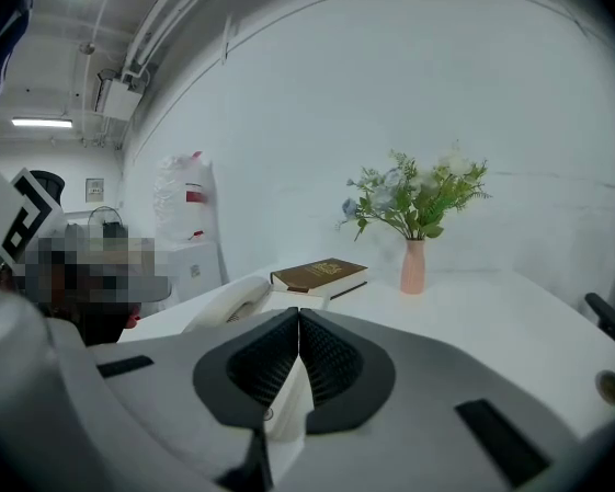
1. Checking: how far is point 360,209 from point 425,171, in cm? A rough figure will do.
16
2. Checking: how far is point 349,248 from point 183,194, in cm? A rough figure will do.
84
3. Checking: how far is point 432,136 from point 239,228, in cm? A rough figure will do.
88
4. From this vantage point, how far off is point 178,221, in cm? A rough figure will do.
72
